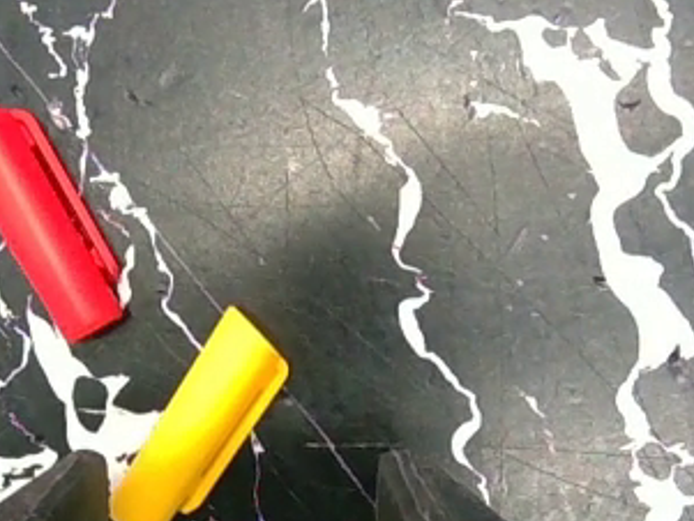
If I'm looking through this camera, how far away is the spot at (395, 178)?
Options: 157 millimetres | 314 millimetres
=> 157 millimetres
At what distance from the camera does the spot at (363, 388) appear?
Options: 545 millimetres | 157 millimetres | 84 millimetres | 293 millimetres
=> 157 millimetres
The spot at (35, 250) is how far from the camera?
Options: 147 millimetres | 89 millimetres
=> 147 millimetres
Could you estimate how far the spot at (326, 220) is from the camera?
Options: 252 millimetres | 405 millimetres | 157 millimetres | 98 millimetres
=> 157 millimetres
Report the depth value at the spot at (669, 231).
Options: 104 millimetres | 157 millimetres
=> 157 millimetres
